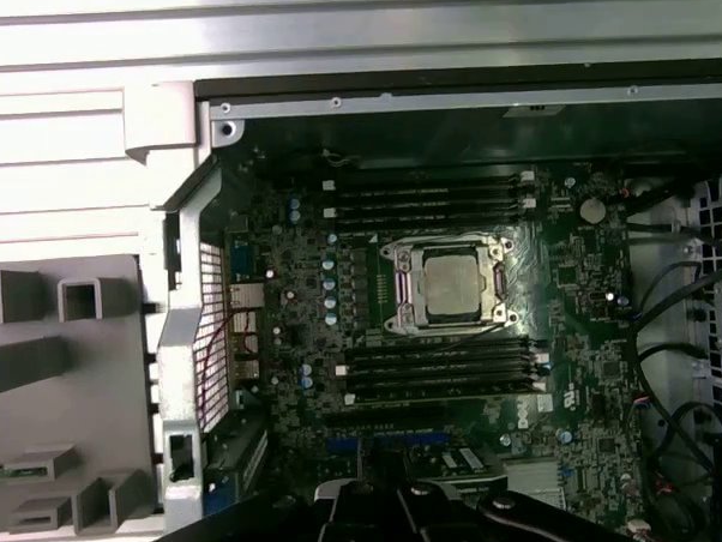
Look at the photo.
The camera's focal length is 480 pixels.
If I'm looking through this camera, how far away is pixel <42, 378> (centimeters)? 34.6 centimetres.
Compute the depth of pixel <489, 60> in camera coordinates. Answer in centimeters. 38.9 centimetres.
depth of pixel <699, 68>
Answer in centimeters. 22.1 centimetres.
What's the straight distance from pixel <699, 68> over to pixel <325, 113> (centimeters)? 17.5 centimetres.
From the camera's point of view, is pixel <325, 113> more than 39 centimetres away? No.
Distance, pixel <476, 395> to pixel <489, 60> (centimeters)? 26.8 centimetres.
